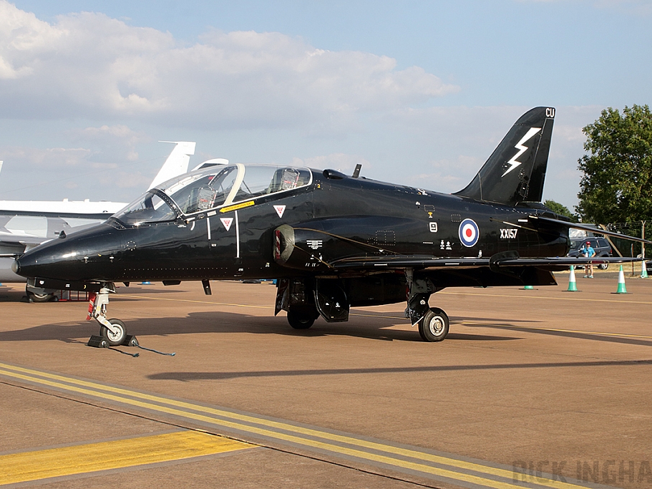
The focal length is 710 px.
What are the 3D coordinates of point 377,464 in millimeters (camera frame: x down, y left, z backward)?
(1566, -367, -5080)

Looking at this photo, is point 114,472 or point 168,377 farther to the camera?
point 168,377

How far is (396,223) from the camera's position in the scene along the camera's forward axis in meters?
13.3

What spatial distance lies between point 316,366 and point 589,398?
358 cm

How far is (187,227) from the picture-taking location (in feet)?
37.8

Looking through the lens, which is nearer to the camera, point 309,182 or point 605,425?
point 605,425

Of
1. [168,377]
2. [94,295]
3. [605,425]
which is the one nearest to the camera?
[605,425]

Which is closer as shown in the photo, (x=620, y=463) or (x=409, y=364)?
(x=620, y=463)

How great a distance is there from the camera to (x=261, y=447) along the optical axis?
549 centimetres

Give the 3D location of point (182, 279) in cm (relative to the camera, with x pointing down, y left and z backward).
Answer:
(58, 239, -1179)

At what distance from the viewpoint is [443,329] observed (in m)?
12.8

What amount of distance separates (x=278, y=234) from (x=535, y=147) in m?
6.74

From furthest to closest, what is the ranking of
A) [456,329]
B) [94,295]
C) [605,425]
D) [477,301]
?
[477,301]
[456,329]
[94,295]
[605,425]

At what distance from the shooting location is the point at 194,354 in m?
10.7

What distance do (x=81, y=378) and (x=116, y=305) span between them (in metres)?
12.9

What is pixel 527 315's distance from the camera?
1836cm

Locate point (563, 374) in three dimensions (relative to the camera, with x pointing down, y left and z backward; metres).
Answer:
(1.64, -3.00, -9.03)

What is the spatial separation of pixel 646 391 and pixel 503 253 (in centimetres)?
440

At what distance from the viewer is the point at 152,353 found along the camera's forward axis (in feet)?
35.3

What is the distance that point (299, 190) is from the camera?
12.7 meters

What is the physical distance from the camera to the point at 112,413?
6.60 metres

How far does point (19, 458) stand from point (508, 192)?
480 inches

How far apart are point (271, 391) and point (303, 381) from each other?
79cm
